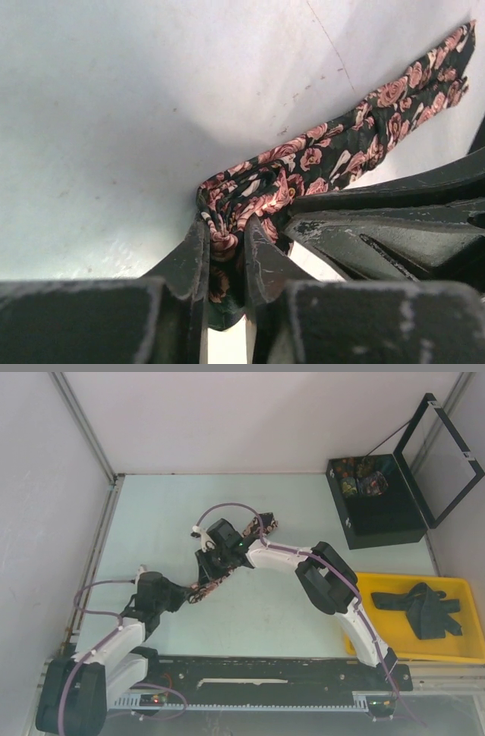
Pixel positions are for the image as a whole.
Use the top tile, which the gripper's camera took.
which nearer the point at (33, 108) vs the point at (136, 243): the point at (33, 108)
estimated depth of the point at (94, 47): 10.4 centimeters
the point at (255, 170) z-depth: 17.0 centimeters
depth to the point at (43, 32): 9.3 centimeters
distance camera to the point at (120, 104): 11.6 centimeters
